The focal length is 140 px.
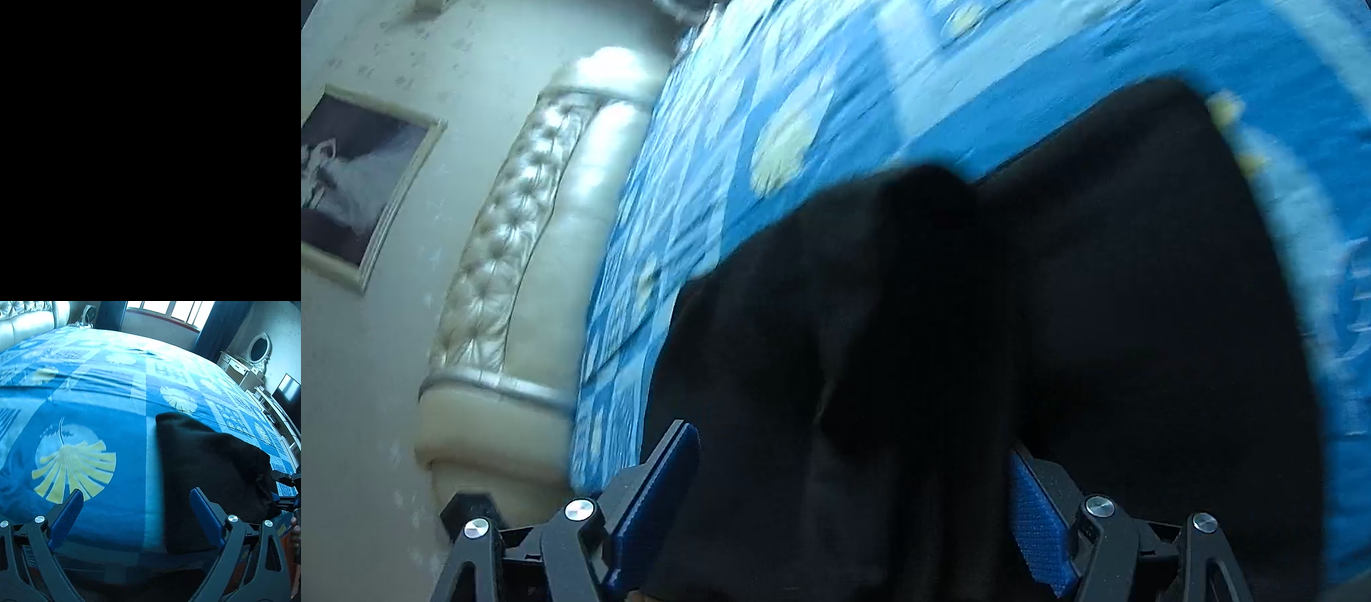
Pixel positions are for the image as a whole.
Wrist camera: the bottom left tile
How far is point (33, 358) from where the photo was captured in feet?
1.11

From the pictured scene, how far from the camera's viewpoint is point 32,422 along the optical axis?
0.18m

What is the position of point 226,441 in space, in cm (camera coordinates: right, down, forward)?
(14.0, -1.9, 23.5)

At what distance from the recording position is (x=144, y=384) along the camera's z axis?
37.5 centimetres

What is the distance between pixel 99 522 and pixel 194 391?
1.624ft

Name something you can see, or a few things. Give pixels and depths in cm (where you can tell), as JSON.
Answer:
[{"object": "black pants", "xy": [213, 467], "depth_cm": 21.1}, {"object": "TV", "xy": [296, 410]}, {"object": "blue bedspread", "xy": [76, 458], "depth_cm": 18.1}]

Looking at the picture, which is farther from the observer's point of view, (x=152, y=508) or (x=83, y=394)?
(x=83, y=394)

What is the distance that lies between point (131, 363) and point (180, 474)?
1.554ft

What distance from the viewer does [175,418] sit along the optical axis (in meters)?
0.28

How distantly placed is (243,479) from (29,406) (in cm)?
44.2

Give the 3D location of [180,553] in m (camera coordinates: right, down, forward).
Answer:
(0.042, 0.132, 0.147)

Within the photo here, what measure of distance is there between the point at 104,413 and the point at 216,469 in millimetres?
223

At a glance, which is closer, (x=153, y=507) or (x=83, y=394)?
(x=153, y=507)

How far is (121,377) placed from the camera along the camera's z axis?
1.204ft

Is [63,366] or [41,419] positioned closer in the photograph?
[41,419]

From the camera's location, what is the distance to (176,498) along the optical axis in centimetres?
17.7

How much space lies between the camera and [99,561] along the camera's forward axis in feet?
0.40

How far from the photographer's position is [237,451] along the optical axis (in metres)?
0.23
